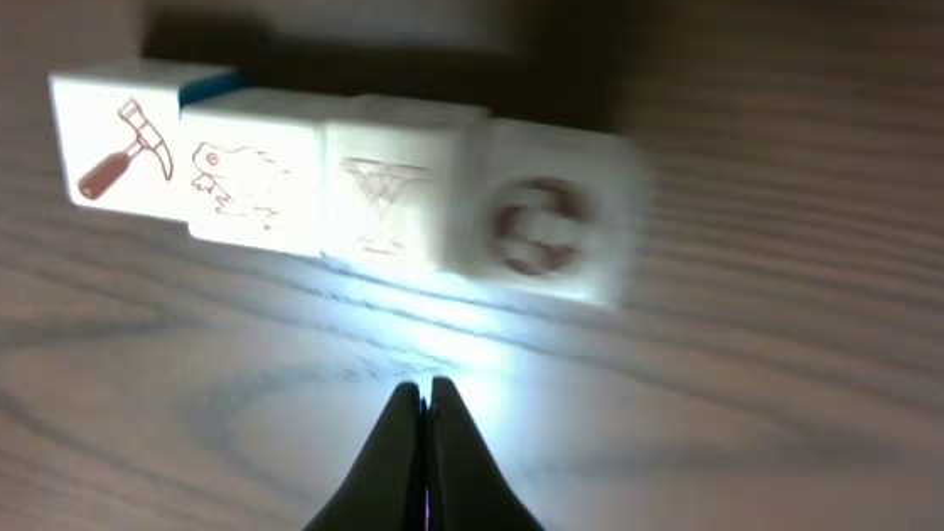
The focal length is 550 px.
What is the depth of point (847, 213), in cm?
12.2
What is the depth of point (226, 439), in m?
0.18
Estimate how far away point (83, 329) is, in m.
0.18
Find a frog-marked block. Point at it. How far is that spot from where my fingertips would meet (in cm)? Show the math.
Where the fingertips would meet: pixel (413, 426), depth ≈ 9.5 cm
Frog-marked block: pixel (253, 152), depth ≈ 11.1 cm
Ahead = object depth - fingertip depth = 11.1 - 9.5 = 1.6 cm
Right of the fingertips ≈ -3.3 cm
Down from the fingertips ≈ -5.0 cm
Distance = √(ahead² + right² + down²) = √(1.6² + (-3.3)² + (-5.0)²) = 6.2 cm
